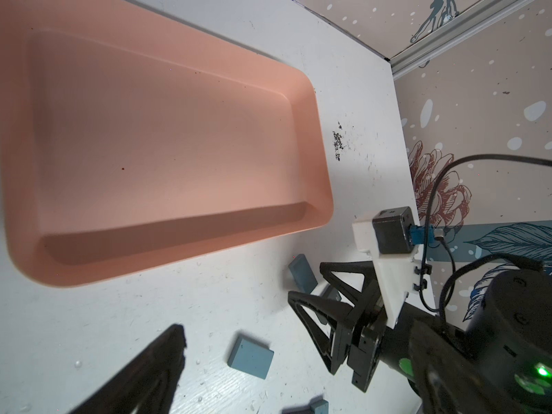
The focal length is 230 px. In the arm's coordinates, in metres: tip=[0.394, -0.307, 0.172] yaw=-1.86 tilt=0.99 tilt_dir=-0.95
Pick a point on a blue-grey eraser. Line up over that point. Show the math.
Blue-grey eraser: pixel (301, 274)
Where the gripper would land: (177, 298)
Error right in the image ≈ 0.143 m
Error up in the image ≈ 0.015 m
Image right, in the arm's axes = (cos(yaw), sin(yaw)) = (cos(-1.86), sin(-1.86)) = (-0.285, -0.958)
Image up, in the arm's axes = (-sin(yaw), cos(yaw)) = (0.958, -0.285)
Move = error right · image right + error up · image up = 0.143 · (-0.285, -0.958) + 0.015 · (0.958, -0.285) = (-0.026, -0.141) m
New position = tip + move = (0.394, -0.307) + (-0.026, -0.141) = (0.368, -0.448) m
Distance to move = √((-0.026)² + (-0.141)²) = 0.143 m
Lined up before moving (within 0.02 m)? 0.143 ≥ 0.02, so no
